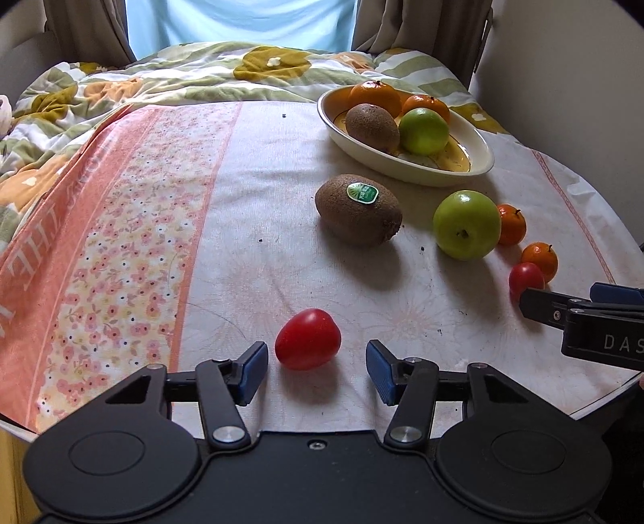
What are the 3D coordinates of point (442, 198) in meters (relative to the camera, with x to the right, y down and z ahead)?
(0.119, -0.077, 0.262)

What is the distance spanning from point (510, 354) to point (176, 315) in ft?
0.75

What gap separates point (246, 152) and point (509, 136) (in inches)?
32.72

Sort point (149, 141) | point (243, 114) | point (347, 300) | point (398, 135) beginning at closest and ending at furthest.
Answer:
point (347, 300), point (398, 135), point (149, 141), point (243, 114)

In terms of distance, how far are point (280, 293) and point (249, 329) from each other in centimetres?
3.1

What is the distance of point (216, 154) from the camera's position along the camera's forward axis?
265mm

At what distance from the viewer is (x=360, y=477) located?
1.95 inches

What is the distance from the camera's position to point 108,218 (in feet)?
0.69

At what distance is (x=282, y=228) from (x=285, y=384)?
113 mm

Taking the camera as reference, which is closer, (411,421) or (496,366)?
(411,421)

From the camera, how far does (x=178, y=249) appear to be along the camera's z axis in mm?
199

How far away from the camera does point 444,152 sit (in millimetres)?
303

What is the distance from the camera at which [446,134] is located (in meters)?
0.26

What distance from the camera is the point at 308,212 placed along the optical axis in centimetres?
23.1

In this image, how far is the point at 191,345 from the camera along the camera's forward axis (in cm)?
16.3

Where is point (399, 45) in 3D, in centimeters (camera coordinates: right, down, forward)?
(34.6, -99.1, 94.8)

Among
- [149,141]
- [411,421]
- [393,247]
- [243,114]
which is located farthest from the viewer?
[243,114]

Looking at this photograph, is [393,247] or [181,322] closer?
[181,322]

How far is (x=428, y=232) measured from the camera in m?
0.23

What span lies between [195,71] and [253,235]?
3.199 feet

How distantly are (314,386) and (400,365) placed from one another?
0.07 meters

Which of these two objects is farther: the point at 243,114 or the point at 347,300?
the point at 243,114

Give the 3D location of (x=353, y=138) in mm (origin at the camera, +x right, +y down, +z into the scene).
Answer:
(34, -133, 259)
